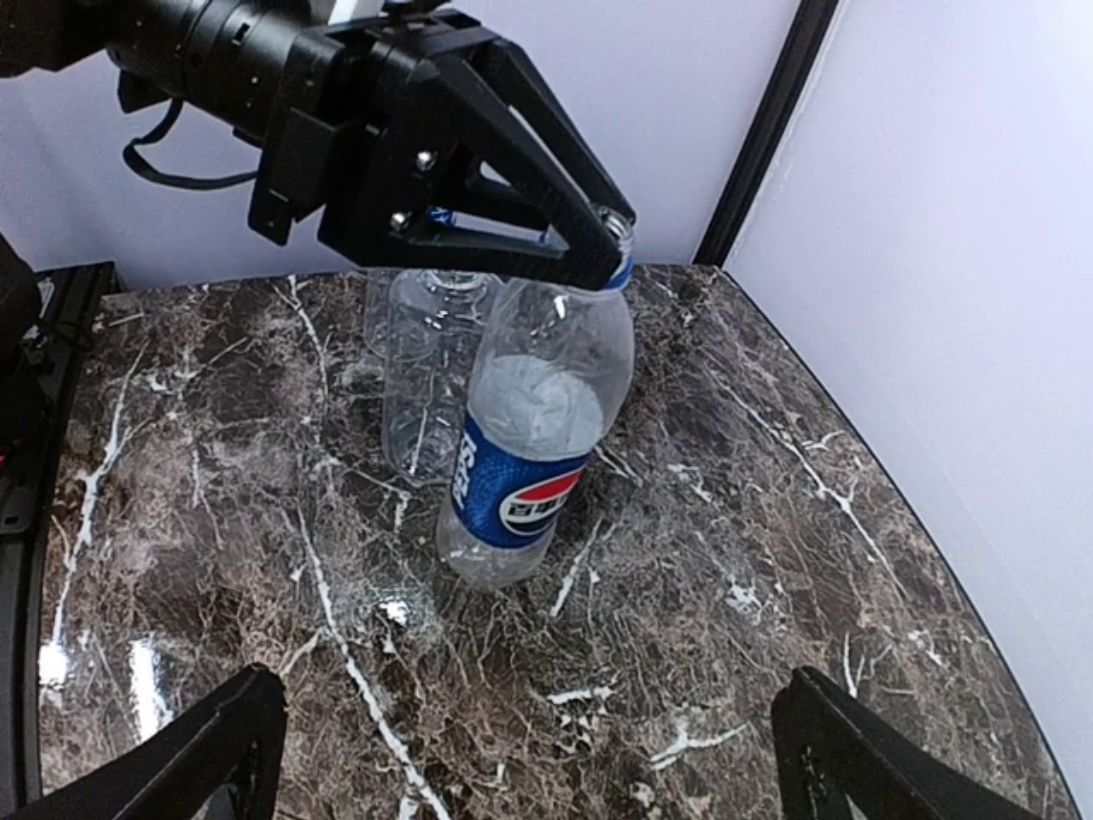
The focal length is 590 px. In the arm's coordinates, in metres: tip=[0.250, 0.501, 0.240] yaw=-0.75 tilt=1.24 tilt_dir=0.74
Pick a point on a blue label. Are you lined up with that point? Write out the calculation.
Blue label: pixel (509, 496)
Where the gripper would land if lowered straight down: (432, 813)
Offset right in the picture: about 0.014 m
Offset up in the picture: about 0.123 m
Picture right, in the arm's axes = (cos(yaw), sin(yaw)) = (cos(-0.75), sin(-0.75)) = (0.732, -0.682)
Picture up, in the arm's axes = (-sin(yaw), cos(yaw)) = (0.682, 0.732)
Move = offset right * picture right + offset up * picture up = 0.014 * (0.732, -0.682) + 0.123 * (0.682, 0.732) = (0.094, 0.080) m
Target = tip + move = (0.250, 0.501) + (0.094, 0.080) = (0.344, 0.581) m
Length of the move = sqrt(0.094^2 + 0.080^2) = 0.123 m
Lined up (within 0.02 m)? 0.123 >= 0.02, so no
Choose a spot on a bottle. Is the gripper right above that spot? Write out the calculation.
Bottle: pixel (555, 354)
Where the gripper would land if lowered straight down: (432, 813)
Offset right in the picture: about 0.014 m
Offset up in the picture: about 0.130 m
Picture right, in the arm's axes = (cos(yaw), sin(yaw)) = (cos(-0.75), sin(-0.75)) = (0.732, -0.682)
Picture up, in the arm's axes = (-sin(yaw), cos(yaw)) = (0.682, 0.732)
Move = offset right * picture right + offset up * picture up = 0.014 * (0.732, -0.682) + 0.130 * (0.682, 0.732) = (0.099, 0.086) m
Target = tip + move = (0.250, 0.501) + (0.099, 0.086) = (0.349, 0.587) m
Length of the move = sqrt(0.099^2 + 0.086^2) = 0.131 m
Lined up (within 0.02 m)? 0.131 >= 0.02, so no
